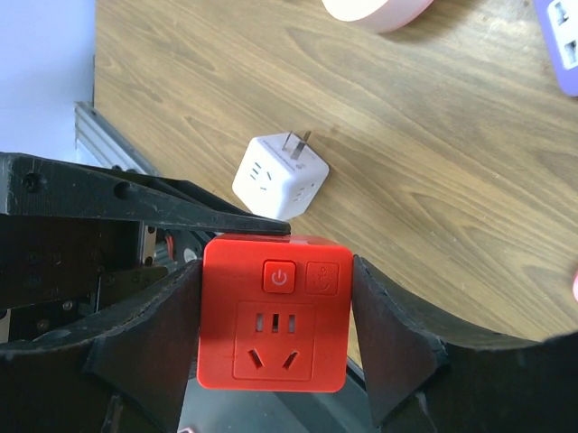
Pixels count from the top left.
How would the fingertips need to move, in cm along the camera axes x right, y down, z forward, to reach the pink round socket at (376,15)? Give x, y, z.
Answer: (5.6, -13.9, 5.9)
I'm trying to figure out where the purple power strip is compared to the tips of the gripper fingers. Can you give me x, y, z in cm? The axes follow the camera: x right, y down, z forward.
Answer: (13.9, -10.9, 2.5)
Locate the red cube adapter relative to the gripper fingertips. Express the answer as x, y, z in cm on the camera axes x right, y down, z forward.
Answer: (0.0, 1.2, -1.2)
